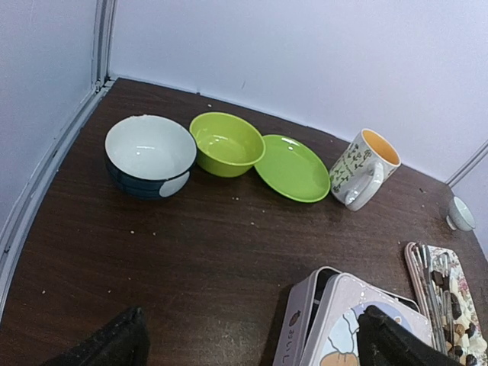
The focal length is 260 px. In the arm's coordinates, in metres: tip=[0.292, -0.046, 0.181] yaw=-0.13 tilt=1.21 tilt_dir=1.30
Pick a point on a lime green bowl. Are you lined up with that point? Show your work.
Lime green bowl: at (231, 145)
Spot straight below the gripper: (190, 357)
Error right in the picture ≈ 0.016 m
Error up in the picture ≈ 0.304 m
Picture right, in the arm's axes = (cos(yaw), sin(yaw)) = (cos(-0.13), sin(-0.13)) = (0.992, -0.130)
Picture up, in the arm's axes = (-sin(yaw), cos(yaw)) = (0.130, 0.992)
Move = error right × picture right + error up × picture up = 0.016 × (0.992, -0.130) + 0.304 × (0.130, 0.992) = (0.055, 0.299) m
New position = tip + move = (0.292, -0.046) + (0.055, 0.299) = (0.347, 0.253) m
Distance to move = √(0.055² + 0.299²) = 0.304 m
Lined up (within 0.02 m)? 0.304 ≥ 0.02, so no
